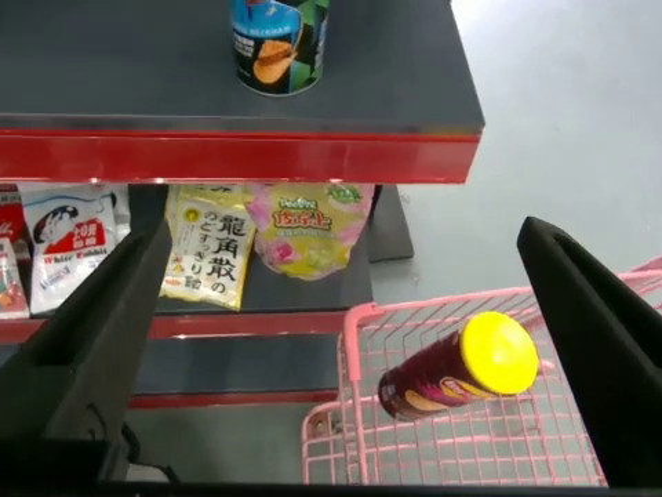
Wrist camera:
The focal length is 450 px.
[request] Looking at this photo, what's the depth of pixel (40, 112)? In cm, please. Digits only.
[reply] 29.2
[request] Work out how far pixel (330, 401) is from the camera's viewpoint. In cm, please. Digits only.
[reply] 105.8
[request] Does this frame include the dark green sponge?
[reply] No.
